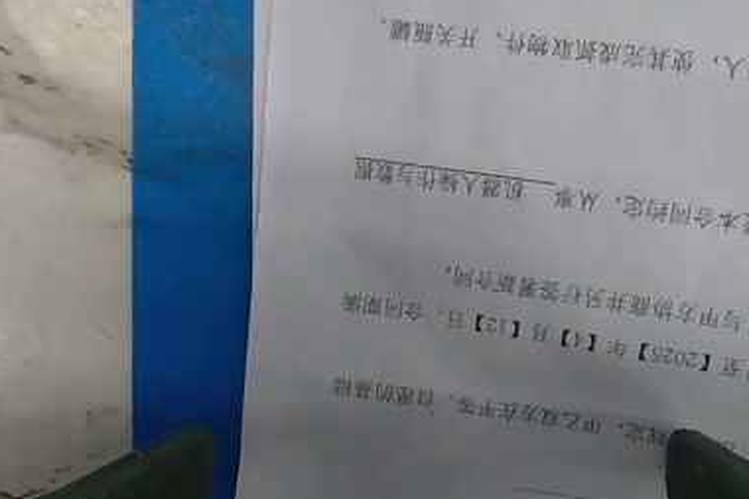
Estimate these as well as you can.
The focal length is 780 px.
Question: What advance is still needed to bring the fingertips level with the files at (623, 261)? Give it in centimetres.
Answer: Along the tool axis, the files at (623, 261) sits beyond the tool tip by 2.3 cm.

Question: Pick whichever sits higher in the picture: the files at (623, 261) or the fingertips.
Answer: The files at (623, 261) is higher in the picture.

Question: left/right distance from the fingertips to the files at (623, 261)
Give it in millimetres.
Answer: Laterally, the files at (623, 261) lies away from the gripper tips by 35 mm to the right.

